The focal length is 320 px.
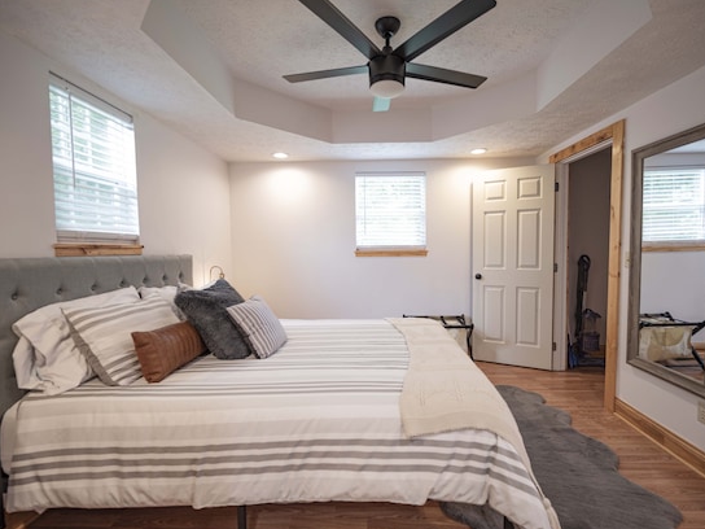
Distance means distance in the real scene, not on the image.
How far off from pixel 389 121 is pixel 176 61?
176 centimetres

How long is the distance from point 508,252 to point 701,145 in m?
1.70

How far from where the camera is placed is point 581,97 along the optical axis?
201cm

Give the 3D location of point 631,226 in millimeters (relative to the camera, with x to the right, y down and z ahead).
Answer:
(1977, -270, 2106)

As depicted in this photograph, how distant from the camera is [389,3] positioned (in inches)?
64.7

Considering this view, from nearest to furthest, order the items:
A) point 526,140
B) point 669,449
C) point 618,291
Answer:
point 669,449 < point 618,291 < point 526,140

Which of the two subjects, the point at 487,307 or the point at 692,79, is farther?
the point at 487,307

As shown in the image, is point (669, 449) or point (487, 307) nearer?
point (669, 449)

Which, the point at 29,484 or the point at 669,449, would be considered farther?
the point at 669,449

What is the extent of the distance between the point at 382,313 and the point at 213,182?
2.25 meters

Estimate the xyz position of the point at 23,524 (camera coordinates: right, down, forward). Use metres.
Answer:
(-1.45, 1.16, 1.52)

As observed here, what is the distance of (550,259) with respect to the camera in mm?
3023

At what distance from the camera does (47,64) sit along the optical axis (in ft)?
5.62

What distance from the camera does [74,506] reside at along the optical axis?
1.27 m

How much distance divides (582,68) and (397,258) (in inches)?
89.5

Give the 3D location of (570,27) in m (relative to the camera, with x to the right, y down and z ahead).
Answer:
(1.28, -1.37, 1.75)

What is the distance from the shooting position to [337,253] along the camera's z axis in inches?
142

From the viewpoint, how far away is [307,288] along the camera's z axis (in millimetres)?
3655

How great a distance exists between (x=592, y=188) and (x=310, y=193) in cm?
315

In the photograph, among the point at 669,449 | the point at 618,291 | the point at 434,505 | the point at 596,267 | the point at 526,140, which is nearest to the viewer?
the point at 434,505

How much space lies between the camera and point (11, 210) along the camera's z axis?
155cm

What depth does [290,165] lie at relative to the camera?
356 cm

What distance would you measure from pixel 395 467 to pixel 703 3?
221cm
